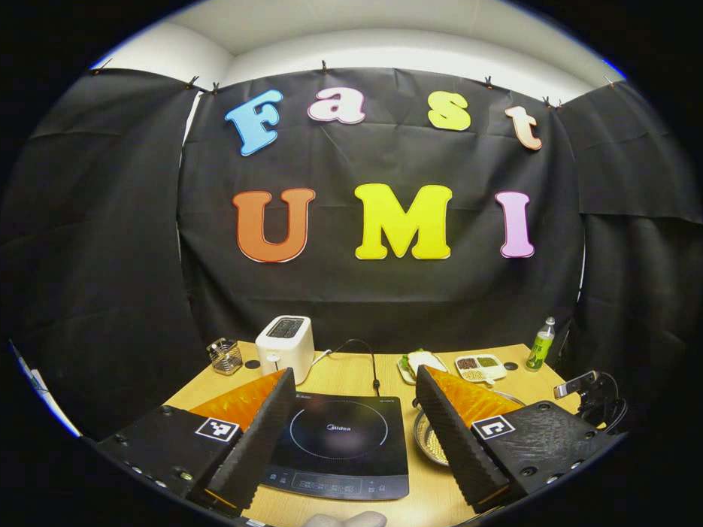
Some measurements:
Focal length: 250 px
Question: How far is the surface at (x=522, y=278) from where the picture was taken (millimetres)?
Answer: 746 mm

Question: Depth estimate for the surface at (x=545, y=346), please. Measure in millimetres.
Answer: 478 mm

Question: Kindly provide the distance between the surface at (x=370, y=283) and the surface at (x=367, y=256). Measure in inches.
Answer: 4.1 in

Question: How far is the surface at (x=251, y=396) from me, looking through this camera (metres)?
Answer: 0.100 m

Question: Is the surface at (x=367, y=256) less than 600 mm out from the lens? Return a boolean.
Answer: False

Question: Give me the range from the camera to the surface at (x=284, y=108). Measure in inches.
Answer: 27.7 in

